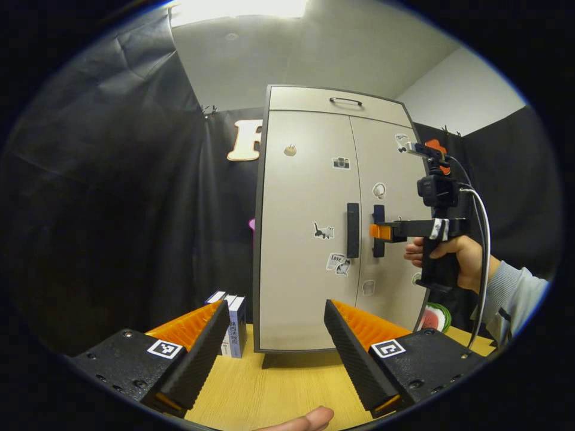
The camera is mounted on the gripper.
Depth of the surface at (x=337, y=102) from the viewer in metres? 0.521 metres.
Work out which of the surface at (x=352, y=155) and the surface at (x=365, y=84) is closer to the camera. The surface at (x=352, y=155).
which one closer to camera, the surface at (x=181, y=297) or the surface at (x=126, y=209)? The surface at (x=126, y=209).
Tell me the distance from the viewpoint to the surface at (x=130, y=172). Answer in metres. 0.413 metres.
I want to know how far the surface at (x=416, y=304) is from the camera. Answer in metres. 0.435 metres.
Give me the direct distance from the surface at (x=181, y=297) to the surface at (x=365, y=84). Answer in metres. 2.627 metres.
